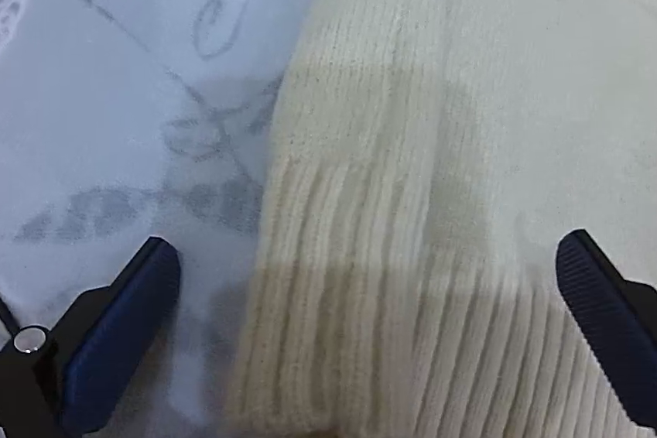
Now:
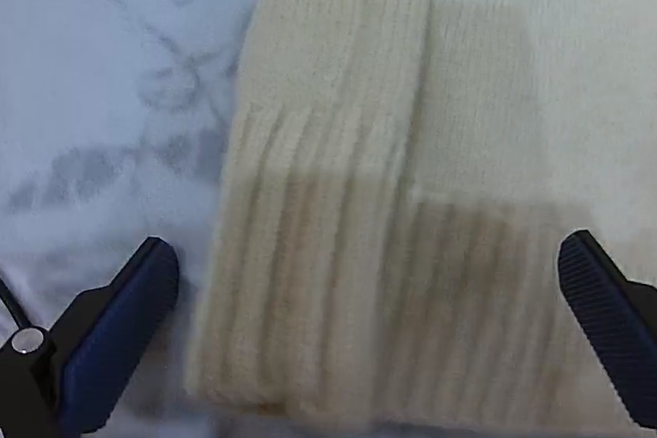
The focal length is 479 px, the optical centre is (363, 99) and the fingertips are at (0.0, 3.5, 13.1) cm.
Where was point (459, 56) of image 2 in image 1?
[463, 130]
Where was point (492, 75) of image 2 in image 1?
[490, 148]
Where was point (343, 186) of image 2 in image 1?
[384, 236]
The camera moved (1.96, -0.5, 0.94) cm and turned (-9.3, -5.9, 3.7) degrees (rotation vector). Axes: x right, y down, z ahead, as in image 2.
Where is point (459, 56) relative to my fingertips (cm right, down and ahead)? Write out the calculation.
Same point in image 1: (463, 130)
Lens distortion: small
Corrected for the turn = (463, 130) rotated by (9.3, 5.9, -3.7) degrees = (516, 43)
Shift in x = 516 - 459 = 57 px
Pixels from centre = 516 - 363 = 153 px
Depth = (focal length * move right - pixels from centre * move ahead) / shift = (479 * 1.96 - 153 * 0.94) / 57 = (938.84 - 143.82) / 57 = 795.02 / 57 = 13.9 cm
Right of the camera = (x - centre x) * depth / focal length = (459 - 363) * 13.9 / 479 = 2.8 cm
Down from the camera = (y - centre y) * depth / focal length = (56 - 99) * 13.9 / 479 = -1.2 cm
Offset = (right, down, depth) - fingertips = (2.8, -1.2, 13.9) - (0.0, 3.5, 13.1) = (2.8, -4.7, 0.8) cm
If I closed now, would that point be between the fingertips? no
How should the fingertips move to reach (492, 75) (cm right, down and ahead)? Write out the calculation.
Same point in image 1: (490, 148)
Lens distortion: small
Corrected for the turn = (490, 148) rotated by (9.3, 5.9, -3.7) degrees = (545, 60)
Shift in x = 545 - 492 = 53 px
Pixels from centre = 545 - 363 = 182 px
Depth = (focal length * move right - pixels from centre * move ahead) / shift = (479 * 1.96 - 182 * 0.94) / 53 = (938.84 - 171.08) / 53 = 767.76 / 53 = 14.5 cm
Right of the camera = (x - centre x) * depth / focal length = (492 - 363) * 14.5 / 479 = 3.9 cm
Down from the camera = (y - centre y) * depth / focal length = (75 - 99) * 14.5 / 479 = -0.7 cm
Offset = (right, down, depth) - fingertips = (3.9, -0.7, 14.5) - (0.0, 3.5, 13.1) = (3.9, -4.2, 1.4) cm
If I closed now, would that point be between the fingertips? no
